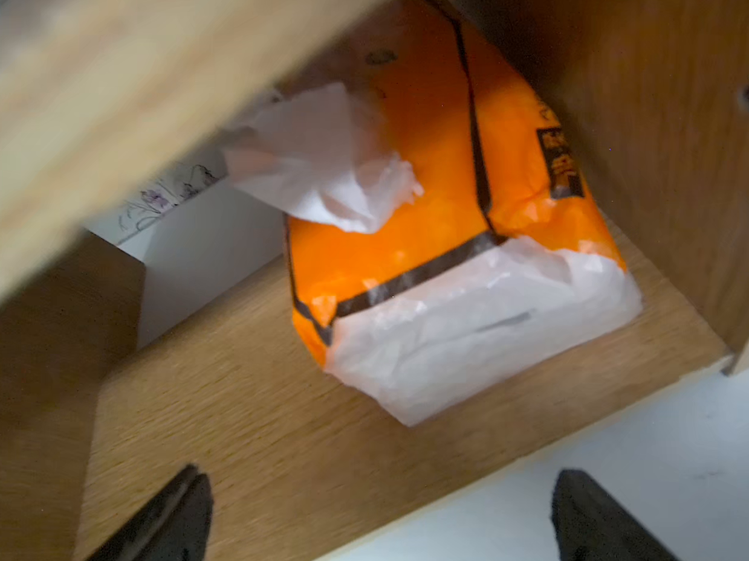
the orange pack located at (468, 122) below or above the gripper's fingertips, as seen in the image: Above.
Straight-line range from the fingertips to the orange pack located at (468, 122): 10 cm.
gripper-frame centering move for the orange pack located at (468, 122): Right by 3 cm / up by 7 cm.
